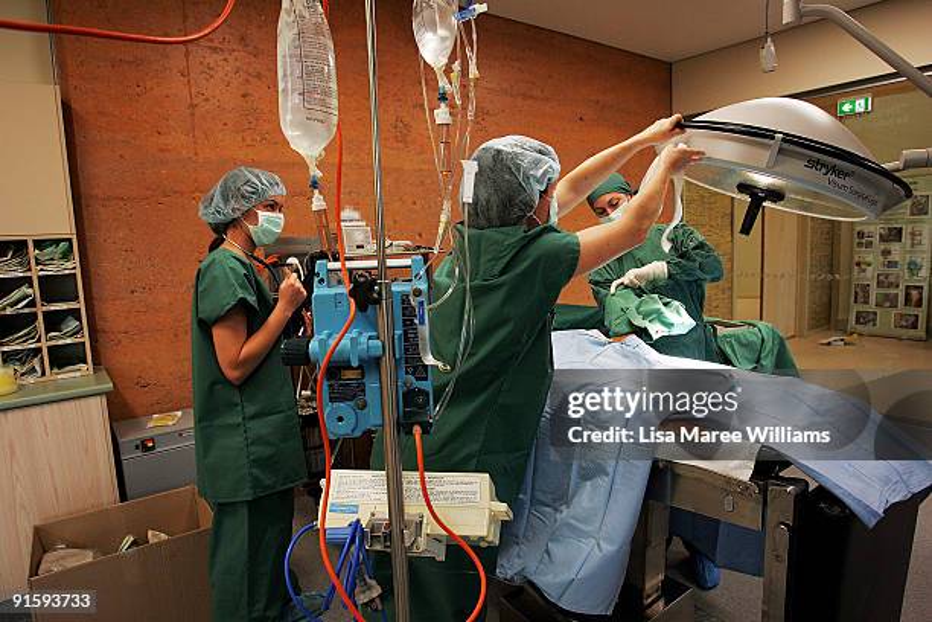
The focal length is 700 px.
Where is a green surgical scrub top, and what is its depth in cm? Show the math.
Position in the image: (495, 354)
Endpoints: (468, 470), (523, 226)
Size in pixels = √((523 - 468)² + (470 - 226)²) = 250 px
True size ≈ 61.6 cm
Depth = focal length · true size / size in pixels = 700 · 61.6 / 250 = 172.5 cm
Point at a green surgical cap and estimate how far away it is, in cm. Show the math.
Position in the image: (239, 194)
Endpoints: (198, 214), (277, 176)
Size in pixels = √((277 - 198)² + (214 - 176)²) = 88 px
True size ≈ 29.9 cm
Depth = focal length · true size / size in pixels = 700 · 29.9 / 88 = 237.8 cm
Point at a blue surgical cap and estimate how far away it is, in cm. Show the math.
Position in the image: (510, 180)
Endpoints: (474, 227), (539, 141)
Size in pixels = √((539 - 474)² + (227 - 141)²) = 108 px
True size ≈ 27.4 cm
Depth = focal length · true size / size in pixels = 700 · 27.4 / 108 = 177.6 cm
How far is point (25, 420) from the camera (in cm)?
266.3
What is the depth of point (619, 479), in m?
1.76
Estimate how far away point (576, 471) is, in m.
1.84
